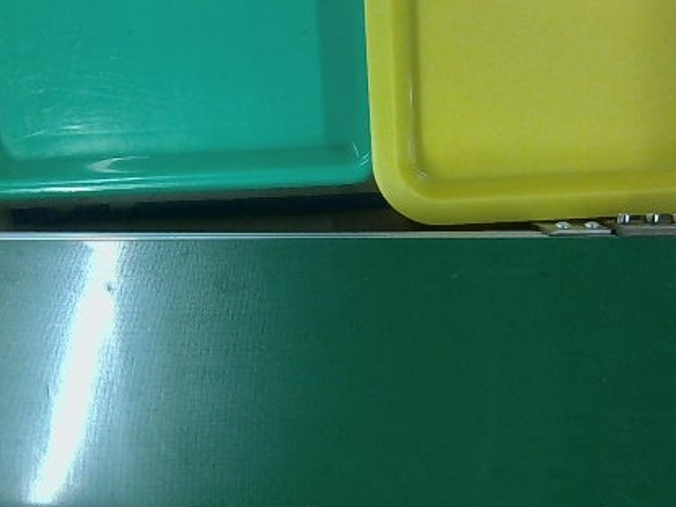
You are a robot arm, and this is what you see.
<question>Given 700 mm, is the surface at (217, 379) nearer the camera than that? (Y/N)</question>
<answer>Y</answer>
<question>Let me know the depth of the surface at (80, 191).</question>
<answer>~436 mm</answer>
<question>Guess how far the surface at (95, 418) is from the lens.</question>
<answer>~416 mm</answer>
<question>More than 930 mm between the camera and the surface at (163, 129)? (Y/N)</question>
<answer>N</answer>
